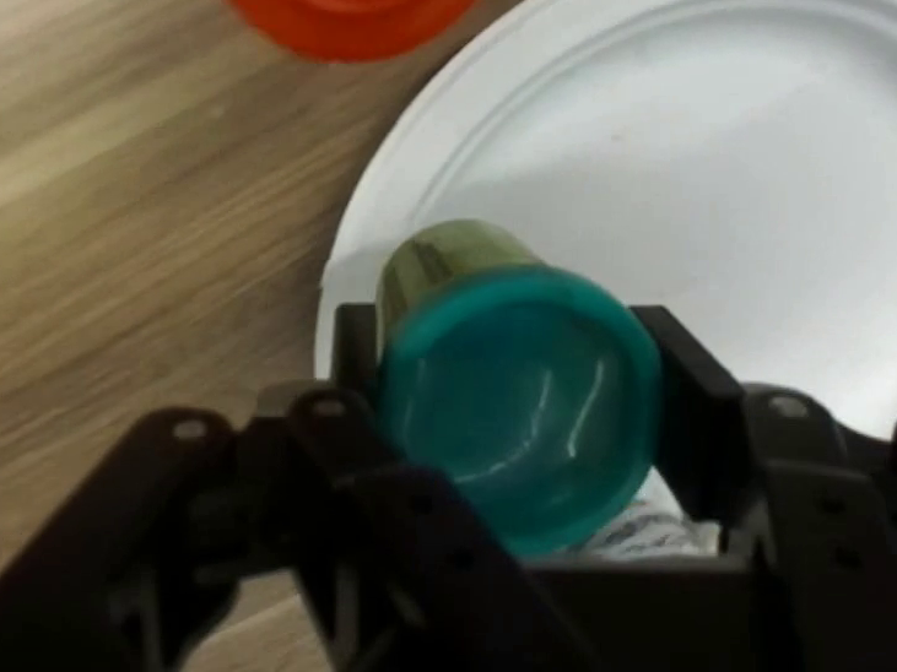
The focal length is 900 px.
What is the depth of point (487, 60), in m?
0.215
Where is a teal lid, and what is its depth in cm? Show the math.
Location: (518, 406)
Edge pixels: (428, 301), (634, 489)
Apparent size = √((634 - 428)² + (489 - 301)²) = 279 px
Actual size ≈ 4.7 cm
Depth = focal length × actual size / apparent size = 900 × 4.7 / 279 = 15.2 cm
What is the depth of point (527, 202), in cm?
25.1
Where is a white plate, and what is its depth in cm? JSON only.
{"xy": [758, 122], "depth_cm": 24.9}
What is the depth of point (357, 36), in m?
0.125
